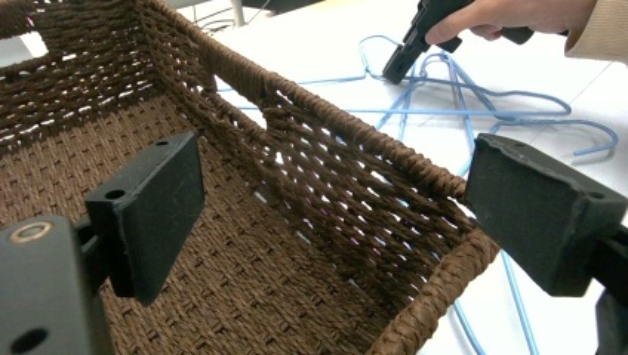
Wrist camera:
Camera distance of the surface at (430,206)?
13.6 centimetres

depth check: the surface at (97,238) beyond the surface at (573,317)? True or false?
false

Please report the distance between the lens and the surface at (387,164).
14.7 centimetres

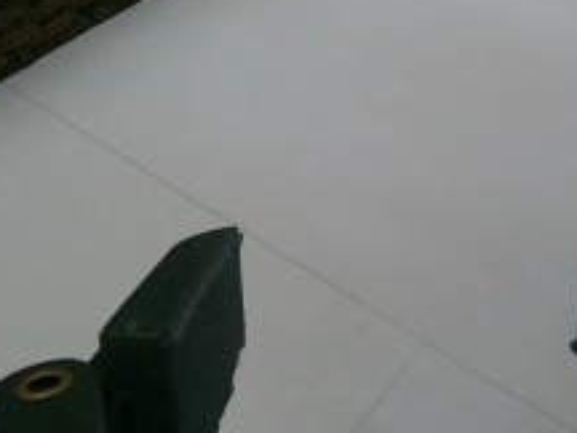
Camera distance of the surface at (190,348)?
7.6 centimetres

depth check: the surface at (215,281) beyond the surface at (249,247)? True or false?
false

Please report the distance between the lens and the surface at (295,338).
19.3 centimetres

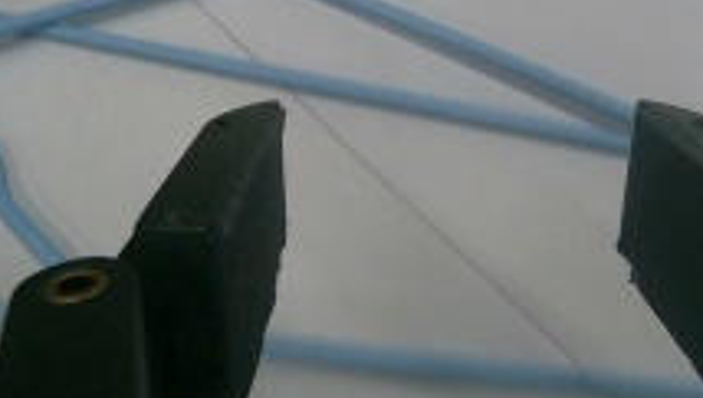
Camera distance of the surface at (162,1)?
19.8 centimetres

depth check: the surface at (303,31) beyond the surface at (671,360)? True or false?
true

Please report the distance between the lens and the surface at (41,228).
18.0 centimetres

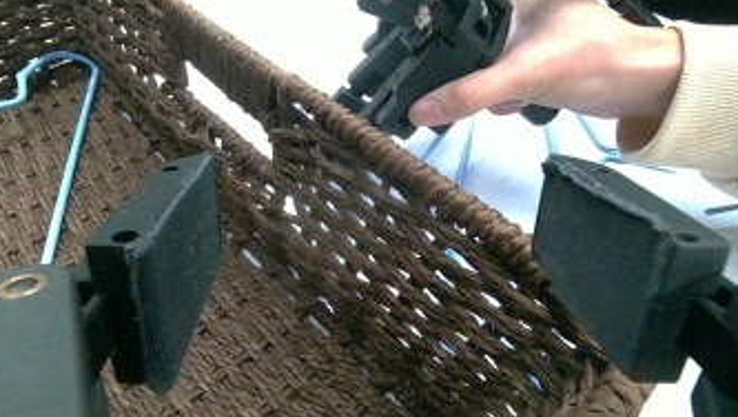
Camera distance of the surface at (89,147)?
29.3 centimetres

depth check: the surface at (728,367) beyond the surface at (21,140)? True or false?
false

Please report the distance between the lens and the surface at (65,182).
26.9 centimetres

